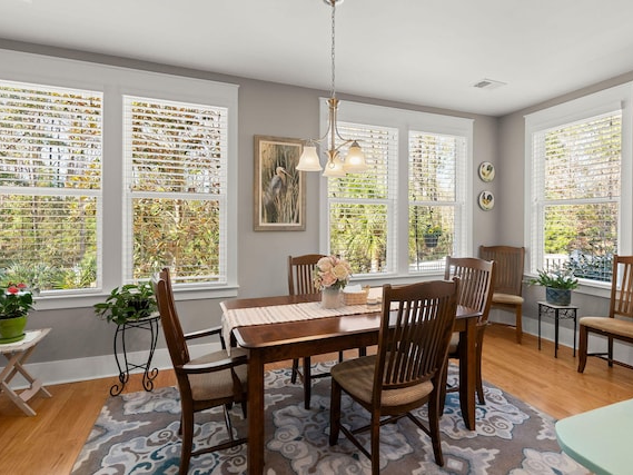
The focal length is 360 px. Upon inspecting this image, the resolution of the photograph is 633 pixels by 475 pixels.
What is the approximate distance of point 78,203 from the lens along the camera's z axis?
120 inches

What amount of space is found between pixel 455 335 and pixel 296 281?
1423 millimetres

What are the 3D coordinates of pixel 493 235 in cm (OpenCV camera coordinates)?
(242, -3, 486)

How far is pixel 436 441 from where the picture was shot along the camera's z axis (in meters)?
1.97

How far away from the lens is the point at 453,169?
15.2 feet

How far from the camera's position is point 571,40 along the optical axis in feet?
9.16

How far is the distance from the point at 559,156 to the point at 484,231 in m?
1.22

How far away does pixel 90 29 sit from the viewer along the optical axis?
8.72 ft

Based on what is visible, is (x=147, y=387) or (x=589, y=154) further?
(x=589, y=154)

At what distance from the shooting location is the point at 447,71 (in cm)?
337

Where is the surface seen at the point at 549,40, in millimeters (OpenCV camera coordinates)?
(1825, -1546, 2792)

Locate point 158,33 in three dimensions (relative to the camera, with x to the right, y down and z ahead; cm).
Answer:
(-121, -156, 273)

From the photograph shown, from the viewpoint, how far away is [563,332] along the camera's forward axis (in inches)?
157

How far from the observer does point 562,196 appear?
4102mm

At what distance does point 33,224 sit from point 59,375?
128cm

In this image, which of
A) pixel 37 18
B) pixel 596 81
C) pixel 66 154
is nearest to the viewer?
pixel 37 18

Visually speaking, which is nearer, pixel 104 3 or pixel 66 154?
pixel 104 3

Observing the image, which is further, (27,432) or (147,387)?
(147,387)

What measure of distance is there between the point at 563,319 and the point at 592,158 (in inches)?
70.2

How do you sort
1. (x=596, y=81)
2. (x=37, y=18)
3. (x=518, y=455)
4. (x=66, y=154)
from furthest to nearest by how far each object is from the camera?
(x=596, y=81) → (x=66, y=154) → (x=37, y=18) → (x=518, y=455)

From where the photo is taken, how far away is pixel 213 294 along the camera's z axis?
3.43 meters

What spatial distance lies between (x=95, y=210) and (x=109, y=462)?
6.58 feet

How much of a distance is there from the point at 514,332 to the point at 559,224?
1.42 meters
